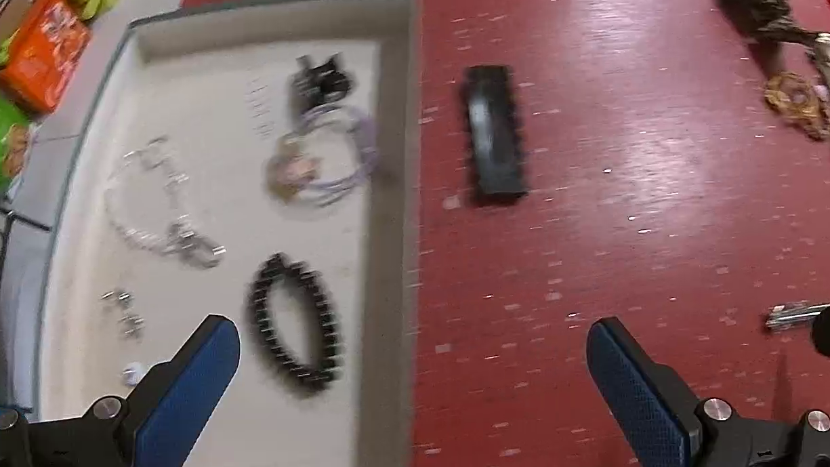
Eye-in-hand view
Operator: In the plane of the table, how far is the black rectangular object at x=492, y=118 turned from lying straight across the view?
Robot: 88 deg
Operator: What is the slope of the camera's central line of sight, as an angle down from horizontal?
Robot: 73 deg
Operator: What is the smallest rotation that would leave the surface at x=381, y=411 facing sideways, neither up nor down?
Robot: 89 deg
